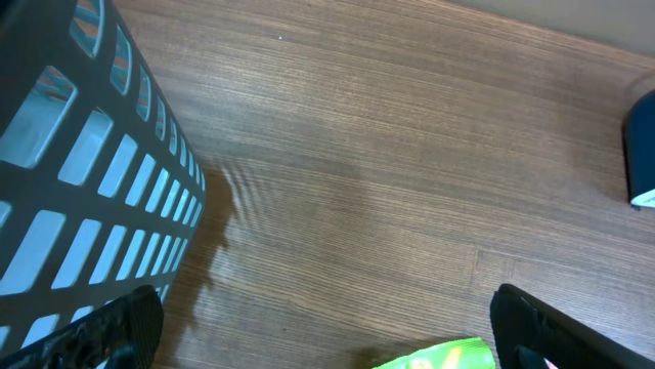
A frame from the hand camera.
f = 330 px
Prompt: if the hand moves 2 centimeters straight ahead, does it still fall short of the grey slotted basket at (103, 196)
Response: yes

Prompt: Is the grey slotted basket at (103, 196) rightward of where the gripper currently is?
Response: no

